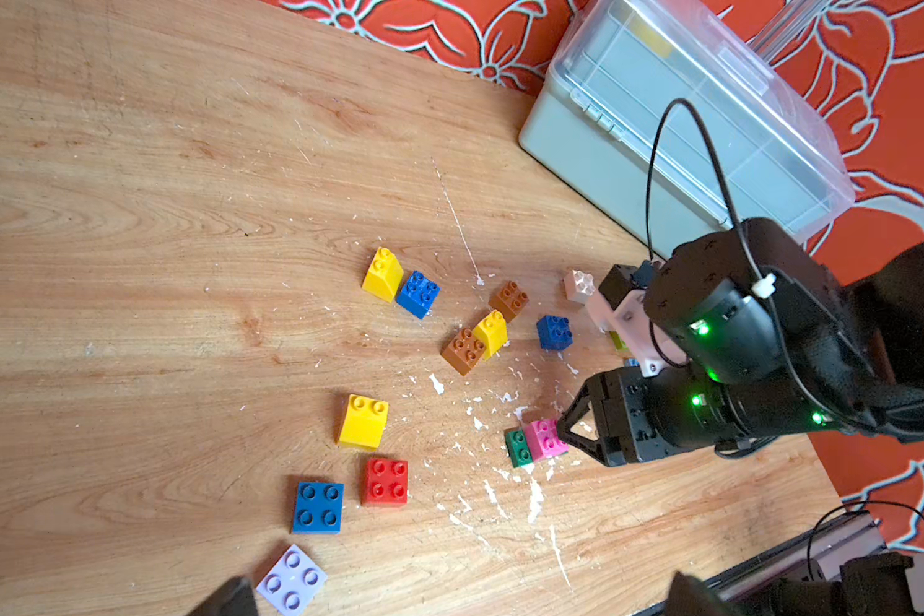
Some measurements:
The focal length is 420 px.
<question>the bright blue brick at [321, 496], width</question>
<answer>roughly 1.2 in</answer>
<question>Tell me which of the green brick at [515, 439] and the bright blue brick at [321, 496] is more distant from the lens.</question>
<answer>the green brick</answer>
